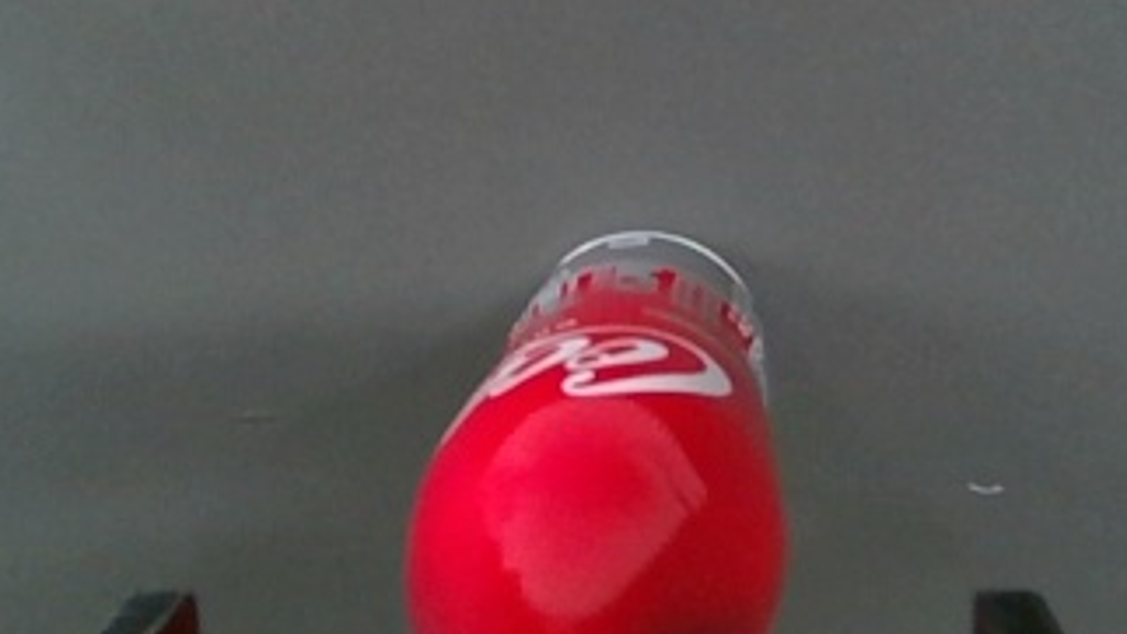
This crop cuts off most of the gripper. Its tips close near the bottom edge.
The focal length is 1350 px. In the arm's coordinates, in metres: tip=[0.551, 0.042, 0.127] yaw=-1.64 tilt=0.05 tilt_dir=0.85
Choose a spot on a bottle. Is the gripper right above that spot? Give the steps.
Bottle: at (596, 541)
Spot straight below the gripper: (572, 618)
Error right in the picture ~ 0.002 m
Error up in the picture ~ 0.009 m
Picture right, in the arm's axes = (cos(yaw), sin(yaw)) = (cos(-1.64), sin(-1.64)) = (-0.069, -0.998)
Picture up, in the arm's axes = (-sin(yaw), cos(yaw)) = (0.998, -0.069)
Move = error right * picture right + error up * picture up = 0.002 * (-0.069, -0.998) + 0.009 * (0.998, -0.069) = (0.009, -0.003) m
New position = tip + move = (0.551, 0.042) + (0.009, -0.003) = (0.560, 0.039) m
Distance to move = sqrt(0.009**2 + (-0.003)**2) = 0.009 m
Lined up (within 0.02 m)? 0.009 < 0.02, so yes
